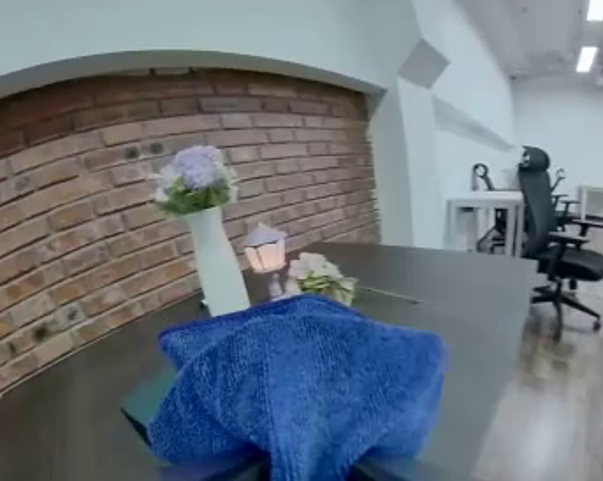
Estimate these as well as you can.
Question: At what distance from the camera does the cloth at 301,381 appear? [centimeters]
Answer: 8.2 centimeters

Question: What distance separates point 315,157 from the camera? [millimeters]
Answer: 1168 millimeters

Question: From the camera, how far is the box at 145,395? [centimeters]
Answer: 23.8 centimeters

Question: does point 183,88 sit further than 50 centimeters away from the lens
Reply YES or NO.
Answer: YES

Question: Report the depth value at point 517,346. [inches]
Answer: 11.4 inches

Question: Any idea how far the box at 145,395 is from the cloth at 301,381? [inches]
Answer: 10.4 inches

